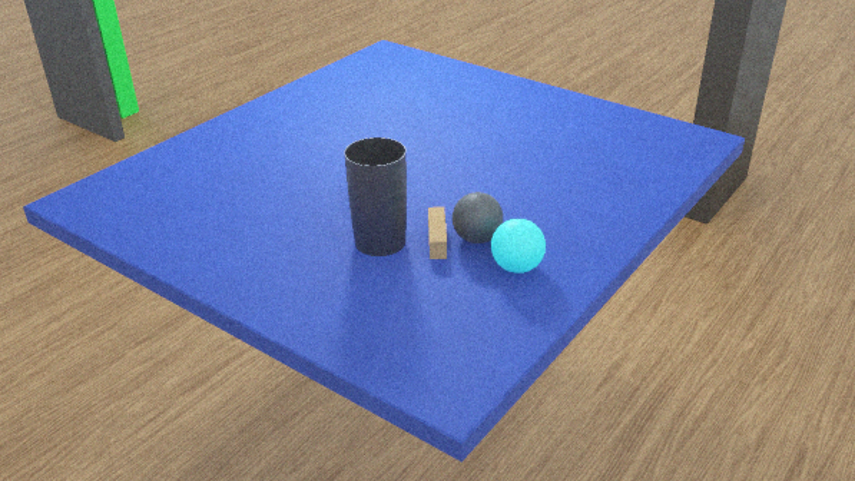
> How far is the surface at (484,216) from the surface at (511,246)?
approximately 7.1 cm
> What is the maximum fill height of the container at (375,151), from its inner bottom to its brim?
approximately 13.0 cm
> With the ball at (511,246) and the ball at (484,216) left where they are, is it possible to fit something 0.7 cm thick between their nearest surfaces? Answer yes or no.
yes
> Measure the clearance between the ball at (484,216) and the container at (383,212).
approximately 5.9 cm
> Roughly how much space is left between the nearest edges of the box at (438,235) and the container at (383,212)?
approximately 2.9 cm
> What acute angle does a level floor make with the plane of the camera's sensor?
approximately 56 deg
